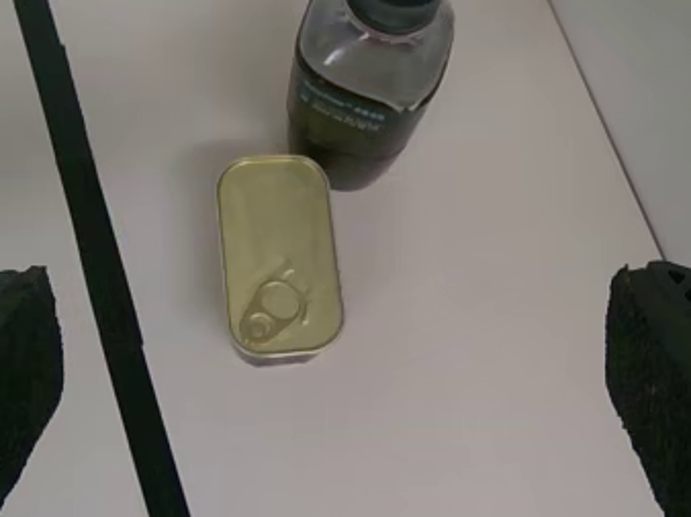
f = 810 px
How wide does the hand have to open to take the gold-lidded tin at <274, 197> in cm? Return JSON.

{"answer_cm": 5.3}

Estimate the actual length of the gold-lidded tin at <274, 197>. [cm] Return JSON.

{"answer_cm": 10.3}

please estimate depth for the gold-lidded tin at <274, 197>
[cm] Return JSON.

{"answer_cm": 39.9}

